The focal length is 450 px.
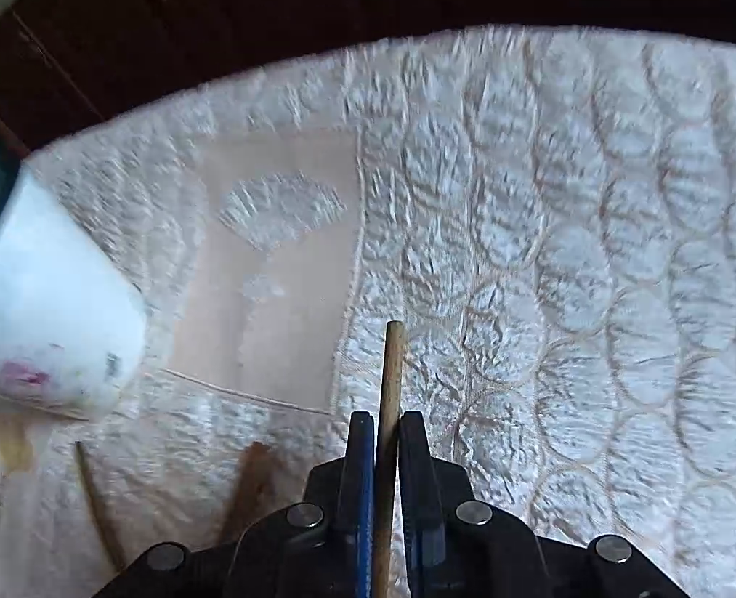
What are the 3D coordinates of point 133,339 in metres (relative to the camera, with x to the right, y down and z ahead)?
(-0.127, 0.021, 0.219)

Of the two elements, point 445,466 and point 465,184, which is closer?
point 445,466

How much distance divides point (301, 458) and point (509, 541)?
11.0 cm

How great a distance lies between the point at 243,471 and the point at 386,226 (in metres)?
0.121

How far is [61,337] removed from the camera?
0.172 m

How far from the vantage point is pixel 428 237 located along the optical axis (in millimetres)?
186

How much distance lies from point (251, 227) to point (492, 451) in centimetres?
15.8

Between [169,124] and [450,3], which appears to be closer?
[169,124]

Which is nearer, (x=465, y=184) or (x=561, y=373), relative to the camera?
(x=561, y=373)

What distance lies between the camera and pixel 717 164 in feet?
0.452

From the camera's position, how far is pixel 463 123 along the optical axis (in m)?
0.179

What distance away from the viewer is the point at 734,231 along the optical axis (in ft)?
0.445

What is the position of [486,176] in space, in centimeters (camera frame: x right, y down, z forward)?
(4.9, -5.1, 17.7)

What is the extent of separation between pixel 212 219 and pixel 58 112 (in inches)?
43.70

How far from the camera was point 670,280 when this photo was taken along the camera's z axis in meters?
0.146

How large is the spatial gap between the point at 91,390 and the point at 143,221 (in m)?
0.110

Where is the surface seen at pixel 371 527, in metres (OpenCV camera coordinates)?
(0.001, 0.045, 0.080)

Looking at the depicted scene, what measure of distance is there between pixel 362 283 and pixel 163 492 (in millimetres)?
134

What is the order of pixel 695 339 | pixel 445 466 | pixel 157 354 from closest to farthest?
pixel 445 466 < pixel 695 339 < pixel 157 354

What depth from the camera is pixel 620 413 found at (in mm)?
138

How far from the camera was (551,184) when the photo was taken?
6.58 inches

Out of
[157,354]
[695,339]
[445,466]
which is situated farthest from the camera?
[157,354]

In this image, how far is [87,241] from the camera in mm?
200
